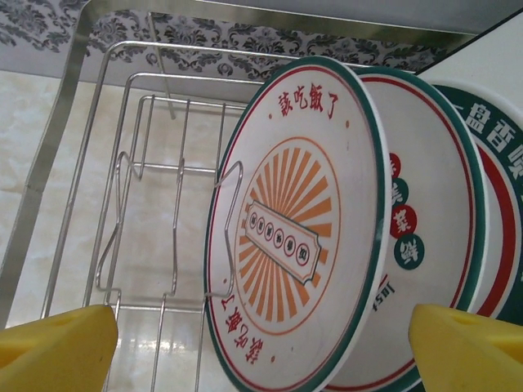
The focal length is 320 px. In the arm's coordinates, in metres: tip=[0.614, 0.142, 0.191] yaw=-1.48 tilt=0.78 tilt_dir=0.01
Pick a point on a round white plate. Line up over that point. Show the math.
Round white plate: pixel (494, 122)
Where the gripper would land: (249, 313)
Gap right in the image ≈ 0.108 m
Gap up in the image ≈ 0.082 m
Image right, in the arm's axes = (cos(yaw), sin(yaw)) = (cos(-1.48), sin(-1.48)) = (0.091, -0.996)
Image up, in the arm's axes = (-sin(yaw), cos(yaw)) = (0.996, 0.091)
Move = gap right × image right + gap up × image up = 0.108 × (0.091, -0.996) + 0.082 × (0.996, 0.091) = (0.092, -0.100) m
Target = tip + move = (0.614, 0.142) + (0.092, -0.100) = (0.706, 0.042) m
Length of the move = √(0.092² + (-0.100)²) = 0.136 m
Lined up already (within 0.02 m)? 0.136 ≥ 0.02, so no
